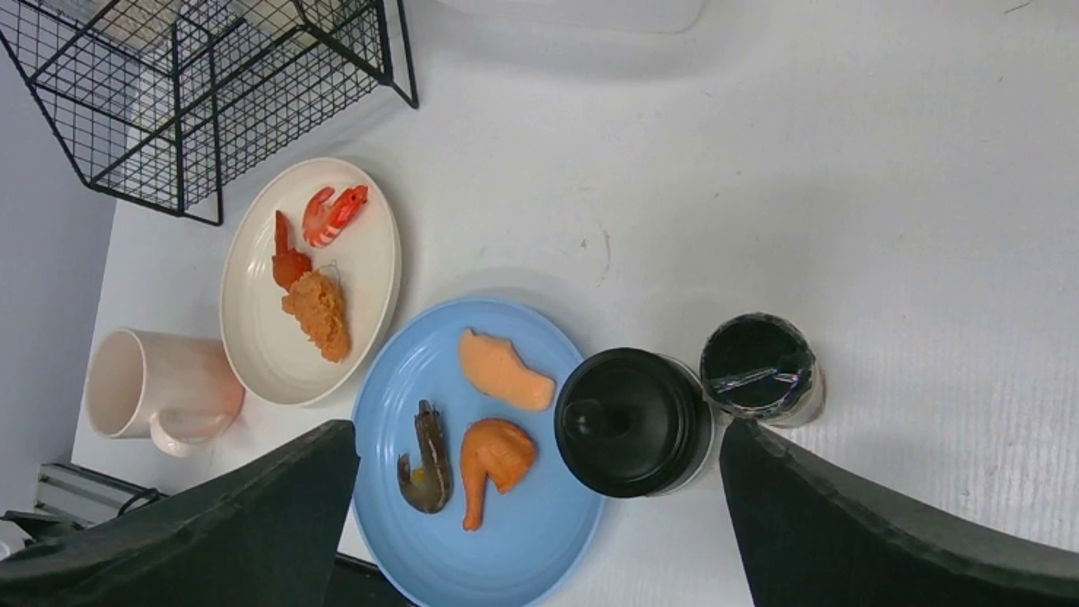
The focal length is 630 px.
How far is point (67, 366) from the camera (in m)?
0.726
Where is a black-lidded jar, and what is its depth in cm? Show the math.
Pixel: (635, 422)
Edge pixels: (625, 348), (642, 495)
Size in the image = √((642 - 625)² + (495 - 348)²) = 148 px
Physical size ≈ 6.0 cm
Distance from the camera = focal length × physical size / size in the image = 630 × 6.0 / 148 = 25.5 cm
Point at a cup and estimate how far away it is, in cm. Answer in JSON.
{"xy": [162, 390], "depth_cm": 48.0}
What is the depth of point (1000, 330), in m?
0.288
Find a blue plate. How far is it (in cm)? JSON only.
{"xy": [476, 575], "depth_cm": 40.3}
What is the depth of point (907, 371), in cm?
30.5
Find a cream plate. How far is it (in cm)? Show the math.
Pixel: (282, 371)
Edge pixels: (271, 400), (350, 164)
Size in the image = √((350 - 271)² + (400 - 164)²) = 249 px
Physical size ≈ 19.7 cm
Distance from the camera = focal length × physical size / size in the image = 630 × 19.7 / 249 = 49.8 cm
